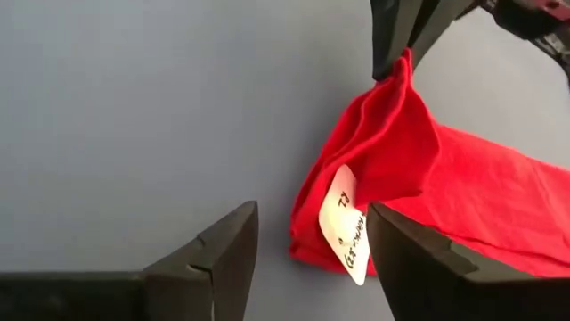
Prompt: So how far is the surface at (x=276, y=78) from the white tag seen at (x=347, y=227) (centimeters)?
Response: 8.2 centimeters

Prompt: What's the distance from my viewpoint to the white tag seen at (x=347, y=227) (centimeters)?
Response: 11.5 centimeters

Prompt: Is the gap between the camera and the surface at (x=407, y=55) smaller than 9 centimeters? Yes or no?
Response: no

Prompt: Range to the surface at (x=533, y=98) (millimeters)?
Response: 377 millimeters

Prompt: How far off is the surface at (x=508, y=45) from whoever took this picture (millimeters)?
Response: 421 millimeters

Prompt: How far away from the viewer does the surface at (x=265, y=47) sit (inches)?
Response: 6.0 inches

